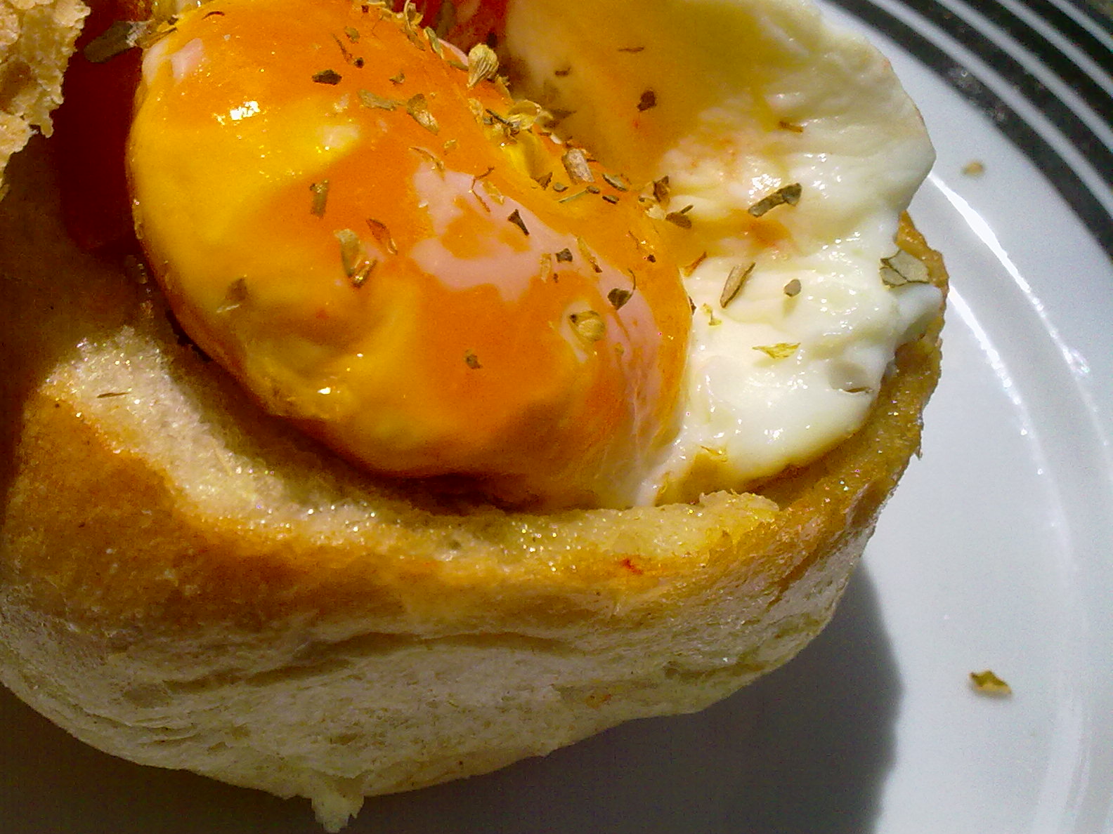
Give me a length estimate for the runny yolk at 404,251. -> roughly 54 millimetres
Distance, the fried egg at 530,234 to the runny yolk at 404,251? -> roughly 13 millimetres
